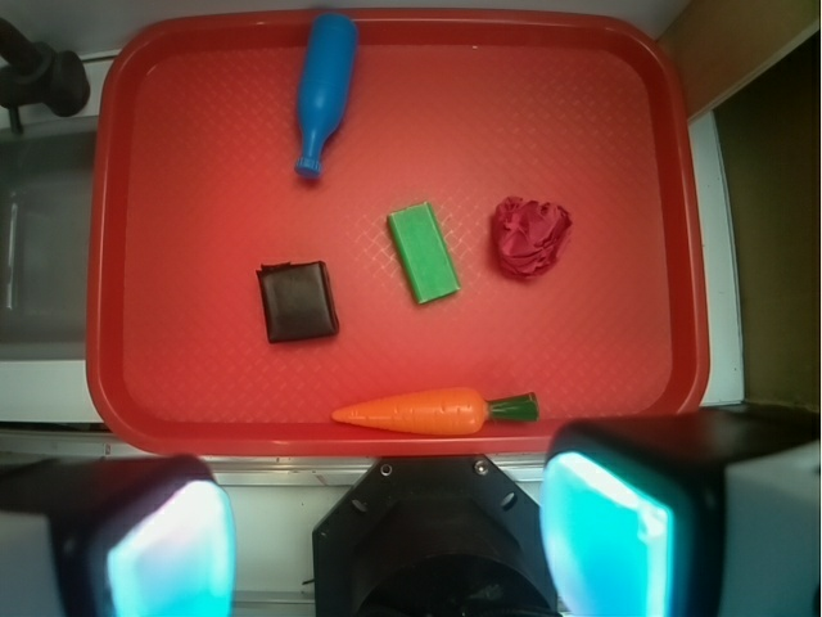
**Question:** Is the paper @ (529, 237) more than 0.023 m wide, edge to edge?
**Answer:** Yep.

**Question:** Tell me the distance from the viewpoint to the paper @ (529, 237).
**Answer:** Approx. 0.273 m.

